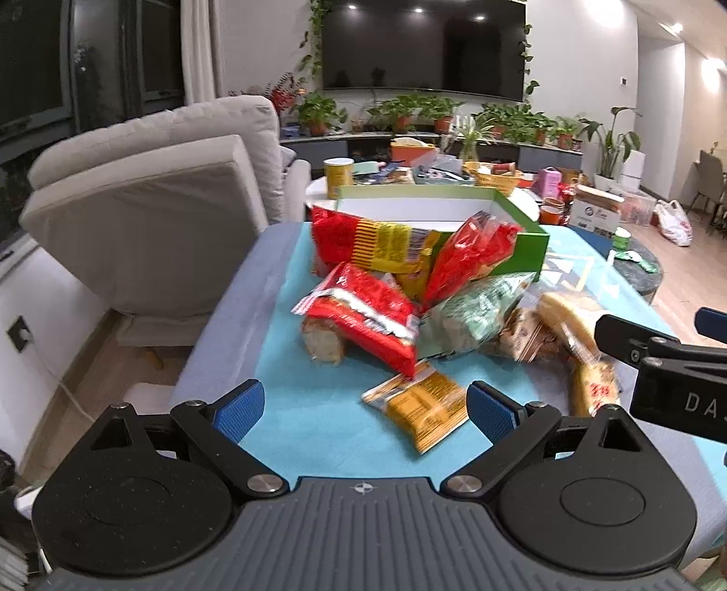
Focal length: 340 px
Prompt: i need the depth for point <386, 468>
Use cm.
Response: Roughly 22.1 cm.

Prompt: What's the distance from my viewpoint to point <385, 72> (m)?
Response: Roughly 2.101 m.

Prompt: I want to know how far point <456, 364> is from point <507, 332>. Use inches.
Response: Roughly 2.2 in.

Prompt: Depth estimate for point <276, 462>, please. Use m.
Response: Roughly 0.224 m.

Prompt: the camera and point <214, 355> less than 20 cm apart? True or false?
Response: False.

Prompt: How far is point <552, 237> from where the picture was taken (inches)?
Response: Roughly 21.2 in.

